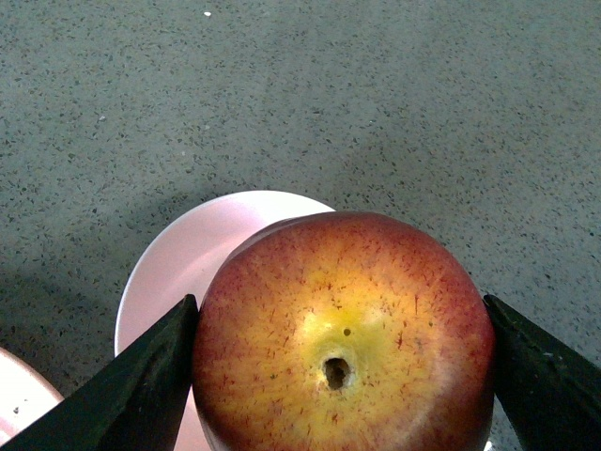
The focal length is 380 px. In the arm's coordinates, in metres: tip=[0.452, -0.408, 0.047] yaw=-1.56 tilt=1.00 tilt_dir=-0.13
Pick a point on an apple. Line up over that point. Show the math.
Apple: pixel (345, 335)
Where the gripper would land: (332, 309)
Gap right in the picture: about -0.006 m (as if seen from straight overhead; perspective puts the point's pixel right of the landing spot)
Gap up in the picture: about -0.012 m
Picture right, in the arm's axes = (cos(yaw), sin(yaw)) = (cos(-1.56), sin(-1.56)) = (0.011, -1.000)
Picture up, in the arm's axes = (-sin(yaw), cos(yaw)) = (1.000, 0.011)
Move = gap right * picture right + gap up * picture up = -0.006 * (0.011, -1.000) + (-0.012) * (1.000, 0.011) = (-0.012, 0.006) m
New position = tip + move = (0.452, -0.408) + (-0.012, 0.006) = (0.440, -0.402) m
Length of the move = sqrt((-0.012)^2 + 0.006^2) = 0.013 m
Lined up before moving (within 0.02 m)? 0.013 < 0.02, so yes
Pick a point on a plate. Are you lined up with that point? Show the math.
Plate: pixel (180, 262)
Where the gripper would land: (332, 309)
Gap right in the picture: about -0.048 m
Gap up in the picture: about 0.034 m
Picture right, in the arm's axes = (cos(yaw), sin(yaw)) = (cos(-1.56), sin(-1.56)) = (0.011, -1.000)
Picture up, in the arm's axes = (-sin(yaw), cos(yaw)) = (1.000, 0.011)
Move = gap right * picture right + gap up * picture up = -0.048 * (0.011, -1.000) + 0.034 * (1.000, 0.011) = (0.033, 0.048) m
New position = tip + move = (0.452, -0.408) + (0.033, 0.048) = (0.485, -0.360) m
Length of the move = sqrt(0.033^2 + 0.048^2) = 0.058 m
Lined up (within 0.02 m)? 0.058 >= 0.02, so no
